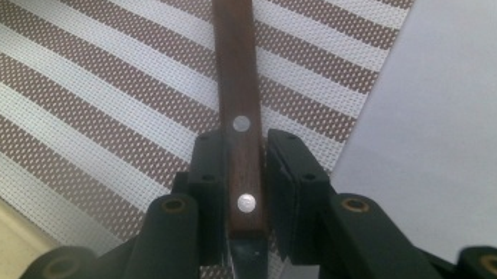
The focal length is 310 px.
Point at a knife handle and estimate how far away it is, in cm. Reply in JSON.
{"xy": [231, 0], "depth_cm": 10.3}
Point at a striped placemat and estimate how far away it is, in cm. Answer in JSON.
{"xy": [66, 90], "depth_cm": 12.7}
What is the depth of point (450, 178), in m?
0.106
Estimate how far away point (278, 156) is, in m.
0.081
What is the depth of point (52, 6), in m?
0.143
